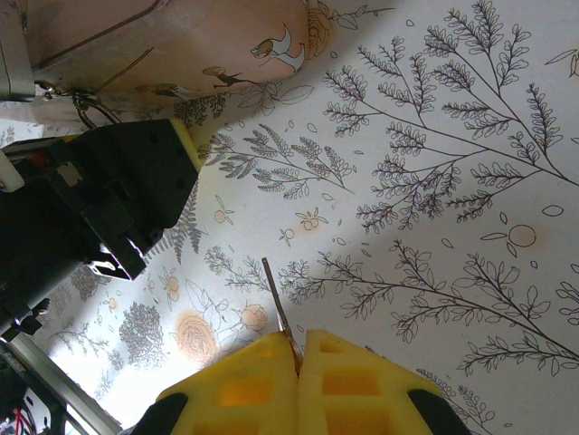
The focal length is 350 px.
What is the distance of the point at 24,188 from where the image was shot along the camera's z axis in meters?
0.15

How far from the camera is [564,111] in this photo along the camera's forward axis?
129 mm

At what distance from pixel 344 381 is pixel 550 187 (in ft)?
0.38

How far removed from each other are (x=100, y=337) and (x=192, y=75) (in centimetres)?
24.7

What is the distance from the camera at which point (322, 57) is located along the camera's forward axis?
0.18 m

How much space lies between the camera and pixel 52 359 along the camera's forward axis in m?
0.36

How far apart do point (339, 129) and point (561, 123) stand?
0.09 meters

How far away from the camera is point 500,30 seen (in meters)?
0.14

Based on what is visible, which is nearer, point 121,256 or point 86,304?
point 121,256

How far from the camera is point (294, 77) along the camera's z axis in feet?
0.62

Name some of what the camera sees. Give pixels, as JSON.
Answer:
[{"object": "key", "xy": [275, 294]}]

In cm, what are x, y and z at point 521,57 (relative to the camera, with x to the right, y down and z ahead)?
(8.9, -6.2, 13.5)

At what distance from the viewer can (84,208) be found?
145 millimetres

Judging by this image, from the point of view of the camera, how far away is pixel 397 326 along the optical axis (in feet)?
0.55

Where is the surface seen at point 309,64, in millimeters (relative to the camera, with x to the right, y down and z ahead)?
(9, -79, 183)

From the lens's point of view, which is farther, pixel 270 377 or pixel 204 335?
pixel 204 335

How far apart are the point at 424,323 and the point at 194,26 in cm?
15.4

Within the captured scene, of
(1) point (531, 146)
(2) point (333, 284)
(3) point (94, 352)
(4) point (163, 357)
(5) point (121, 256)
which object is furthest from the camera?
(3) point (94, 352)
